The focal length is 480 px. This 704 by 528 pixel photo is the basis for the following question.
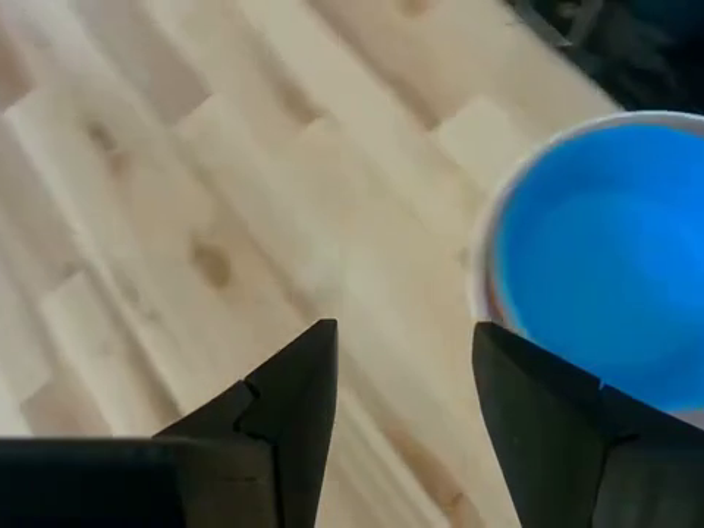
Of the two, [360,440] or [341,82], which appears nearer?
[360,440]

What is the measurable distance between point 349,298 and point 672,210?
0.174m

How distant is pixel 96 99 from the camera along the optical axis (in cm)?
34.6

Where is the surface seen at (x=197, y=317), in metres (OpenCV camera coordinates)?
(-0.095, 0.033, 0.296)

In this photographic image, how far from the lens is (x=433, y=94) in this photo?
30.2 cm

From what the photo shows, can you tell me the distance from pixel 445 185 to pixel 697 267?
137 millimetres

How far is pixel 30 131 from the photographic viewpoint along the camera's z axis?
35.0 cm

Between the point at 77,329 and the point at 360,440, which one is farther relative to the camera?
the point at 77,329

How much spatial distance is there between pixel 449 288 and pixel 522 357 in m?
0.192

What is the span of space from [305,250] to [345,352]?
0.067 metres

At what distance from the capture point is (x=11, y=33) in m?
0.375

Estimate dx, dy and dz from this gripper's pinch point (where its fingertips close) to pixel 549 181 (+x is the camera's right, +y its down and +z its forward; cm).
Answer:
(7.9, -5.9, 11.0)

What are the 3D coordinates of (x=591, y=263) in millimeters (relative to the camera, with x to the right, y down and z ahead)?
(117, 0, 228)

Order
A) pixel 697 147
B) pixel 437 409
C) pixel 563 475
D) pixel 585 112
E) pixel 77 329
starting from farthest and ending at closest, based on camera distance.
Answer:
pixel 77 329 → pixel 585 112 → pixel 437 409 → pixel 697 147 → pixel 563 475

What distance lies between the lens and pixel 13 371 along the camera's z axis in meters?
0.309

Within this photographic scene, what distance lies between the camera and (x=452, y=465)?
0.252 metres

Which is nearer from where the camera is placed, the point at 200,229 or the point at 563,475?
the point at 563,475

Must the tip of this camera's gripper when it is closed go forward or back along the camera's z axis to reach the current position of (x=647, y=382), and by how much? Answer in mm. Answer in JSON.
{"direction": "forward", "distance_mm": 80}

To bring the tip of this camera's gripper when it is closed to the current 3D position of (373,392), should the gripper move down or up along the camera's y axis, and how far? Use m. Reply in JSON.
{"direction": "down", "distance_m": 0.052}

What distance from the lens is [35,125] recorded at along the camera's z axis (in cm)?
35.0

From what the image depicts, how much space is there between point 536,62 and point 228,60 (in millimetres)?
206

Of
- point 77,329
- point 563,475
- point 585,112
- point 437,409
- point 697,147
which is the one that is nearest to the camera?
point 563,475

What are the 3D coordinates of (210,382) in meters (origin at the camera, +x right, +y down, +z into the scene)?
(-0.084, 0.071, 0.285)

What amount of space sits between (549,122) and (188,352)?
0.260 meters

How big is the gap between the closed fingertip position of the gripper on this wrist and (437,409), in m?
0.166

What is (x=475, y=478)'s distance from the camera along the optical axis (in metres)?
0.249

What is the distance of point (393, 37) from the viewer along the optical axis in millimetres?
316
